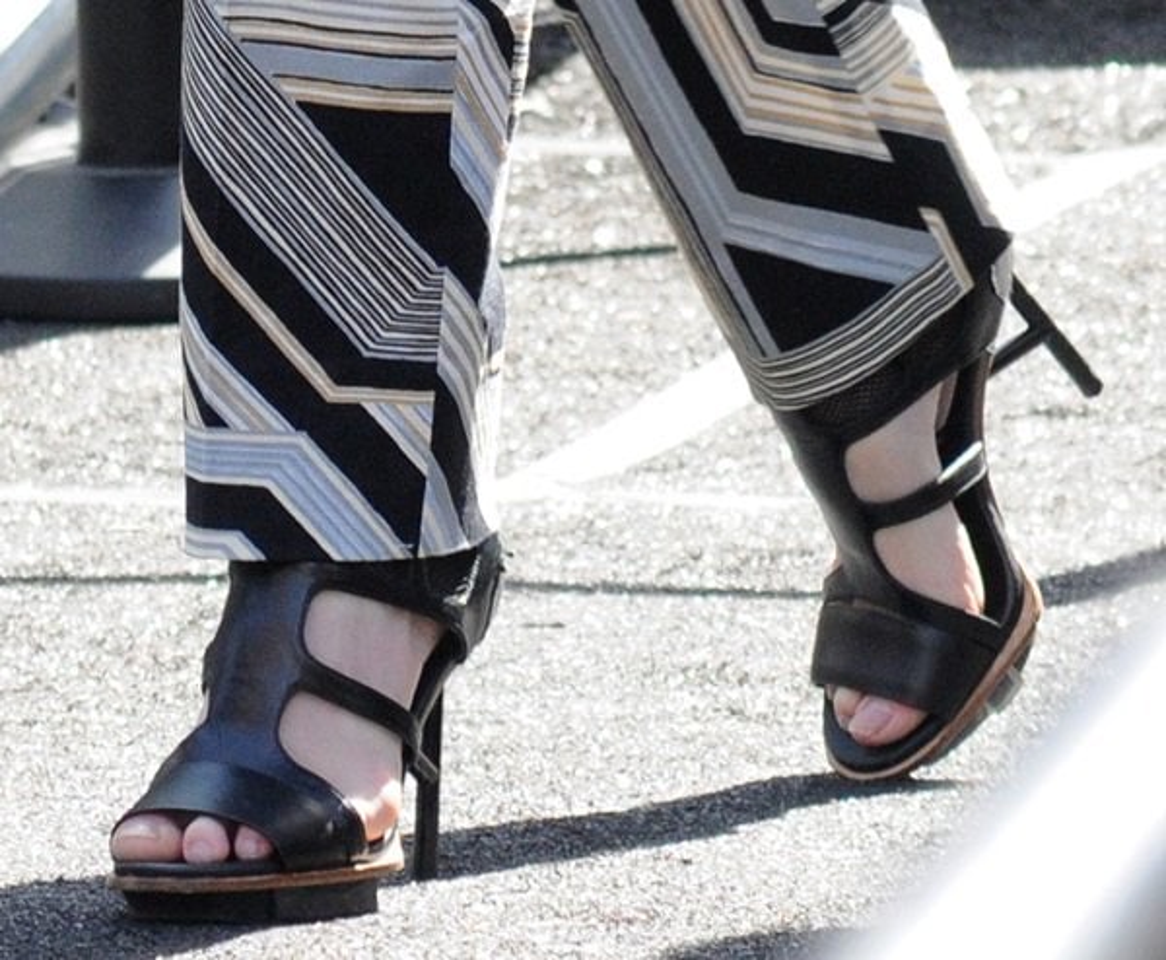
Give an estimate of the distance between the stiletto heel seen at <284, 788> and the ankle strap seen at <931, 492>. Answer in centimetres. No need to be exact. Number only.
45
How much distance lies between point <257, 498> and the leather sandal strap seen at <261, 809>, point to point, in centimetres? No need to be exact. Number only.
17
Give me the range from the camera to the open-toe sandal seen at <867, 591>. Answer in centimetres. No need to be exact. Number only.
211
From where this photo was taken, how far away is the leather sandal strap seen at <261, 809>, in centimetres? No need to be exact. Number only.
185
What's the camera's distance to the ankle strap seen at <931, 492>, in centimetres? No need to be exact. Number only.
208
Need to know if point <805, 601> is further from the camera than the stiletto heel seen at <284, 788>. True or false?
true
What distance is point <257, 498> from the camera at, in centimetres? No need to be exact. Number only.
190
